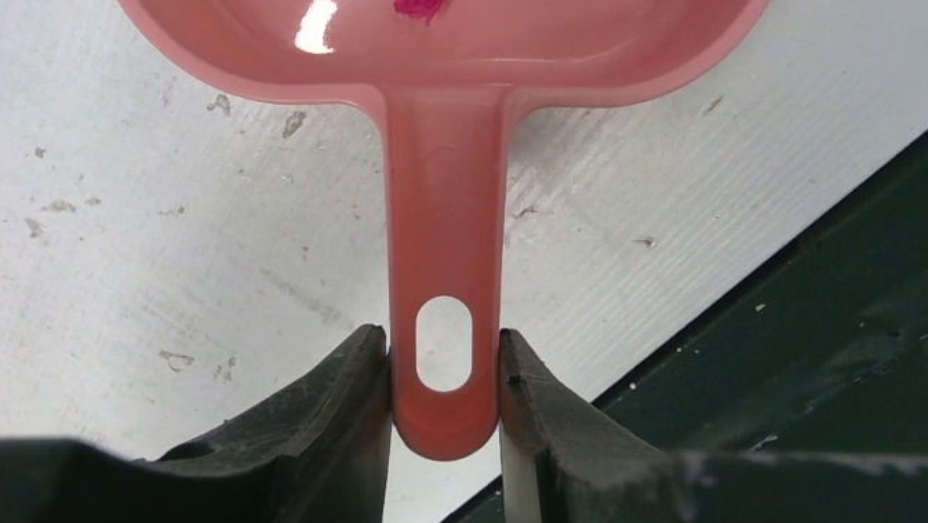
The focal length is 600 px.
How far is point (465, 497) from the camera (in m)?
0.285
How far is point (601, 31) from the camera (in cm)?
13.8
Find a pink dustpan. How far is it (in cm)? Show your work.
Location: (585, 18)
Endpoints: (442, 7), (442, 458)
Span in the image = 458 − 7 = 451 px
Actual span ≈ 10.6 cm
Depth = focal length × actual span ÷ span in the image = 600 × 10.6 ÷ 451 = 14.1 cm
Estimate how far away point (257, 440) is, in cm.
7.7
